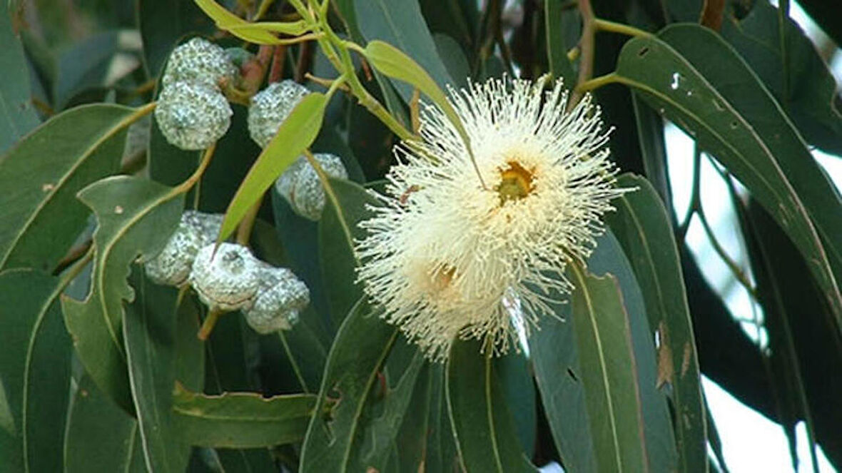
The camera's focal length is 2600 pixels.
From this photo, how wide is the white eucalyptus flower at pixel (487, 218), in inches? It's about 1.8 inches across.
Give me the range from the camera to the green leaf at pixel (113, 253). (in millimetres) It's roughly 559 millimetres from the lens.
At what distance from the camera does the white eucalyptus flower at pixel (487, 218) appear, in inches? 20.9 inches or so.
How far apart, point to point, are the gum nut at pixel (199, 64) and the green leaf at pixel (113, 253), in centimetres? 4.6 centimetres or so.
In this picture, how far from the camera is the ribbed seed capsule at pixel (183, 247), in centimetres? 56.1 centimetres, roughly.
